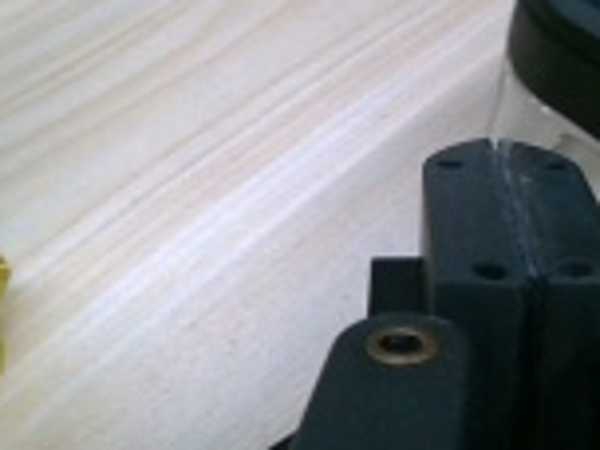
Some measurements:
> What is the depth value of point (x=400, y=187)?
1. 10.8cm 2. 22.1cm
2
> What is the depth value of point (x=301, y=211)?
1. 46.9cm 2. 21.7cm 3. 10.0cm
2
> What is the depth value of point (x=258, y=376)?
1. 19.0cm 2. 9.2cm 3. 2.1cm 4. 4.4cm
1
> What is the depth value of point (x=404, y=341)?
1. 11.4cm 2. 7.7cm 3. 16.7cm 4. 24.5cm
2
> What is the depth value of point (x=294, y=294)?
1. 38.7cm 2. 20.2cm
2
> What is the depth value of point (x=290, y=305)?
1. 202.0cm 2. 93.5cm 3. 43.3cm 4. 20.0cm
4
> Looking at this photo, what's the depth of point (x=21, y=317)?
1. 20.0cm 2. 9.6cm
1
